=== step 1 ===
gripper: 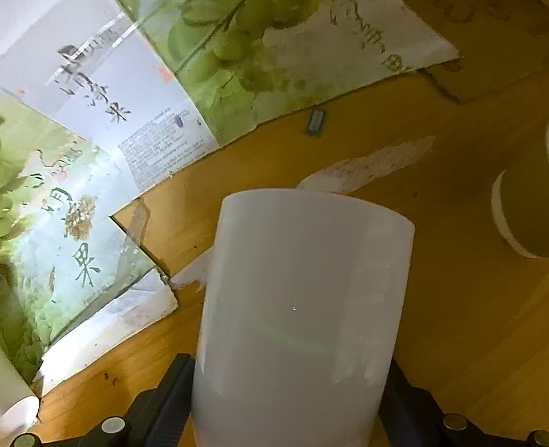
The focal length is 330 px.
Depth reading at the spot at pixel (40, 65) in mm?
About 97 mm

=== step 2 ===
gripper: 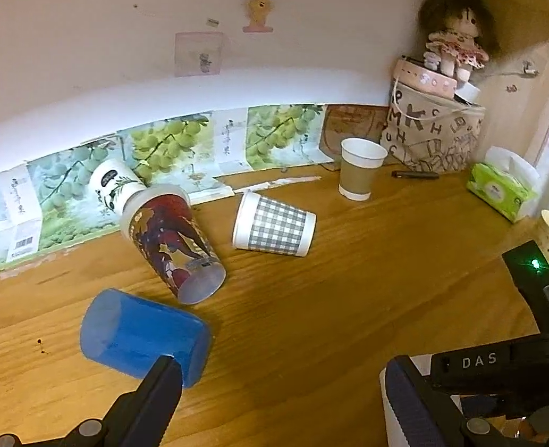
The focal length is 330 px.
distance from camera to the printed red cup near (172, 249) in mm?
About 299 mm

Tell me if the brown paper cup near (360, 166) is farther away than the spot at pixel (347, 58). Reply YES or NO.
NO

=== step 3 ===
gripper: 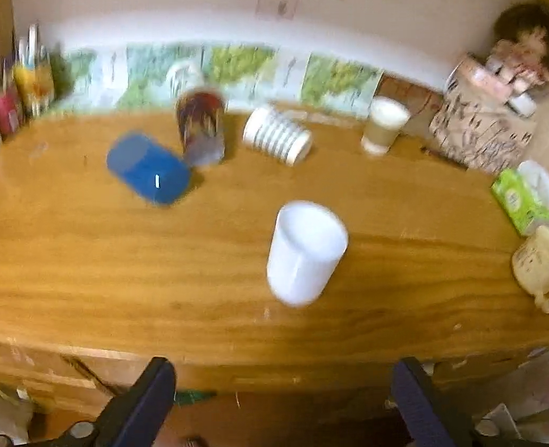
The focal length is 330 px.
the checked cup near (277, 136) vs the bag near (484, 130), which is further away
The bag

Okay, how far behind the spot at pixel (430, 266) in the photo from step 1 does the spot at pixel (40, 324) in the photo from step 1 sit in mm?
About 24 mm

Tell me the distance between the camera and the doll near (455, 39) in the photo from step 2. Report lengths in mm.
About 507 mm

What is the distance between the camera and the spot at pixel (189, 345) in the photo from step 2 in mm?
About 232 mm

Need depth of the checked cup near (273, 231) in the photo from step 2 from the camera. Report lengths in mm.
About 355 mm

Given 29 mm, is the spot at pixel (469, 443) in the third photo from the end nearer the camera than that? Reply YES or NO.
NO

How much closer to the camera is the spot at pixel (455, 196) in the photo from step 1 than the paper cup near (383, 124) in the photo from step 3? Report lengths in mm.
366 mm

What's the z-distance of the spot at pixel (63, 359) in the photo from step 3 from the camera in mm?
About 302 mm

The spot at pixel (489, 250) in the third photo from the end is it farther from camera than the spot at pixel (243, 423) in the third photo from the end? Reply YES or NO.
YES

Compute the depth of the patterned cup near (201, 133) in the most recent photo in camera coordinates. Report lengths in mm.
About 411 mm

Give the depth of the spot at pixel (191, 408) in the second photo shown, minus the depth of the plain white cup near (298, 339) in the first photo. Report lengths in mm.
159 mm

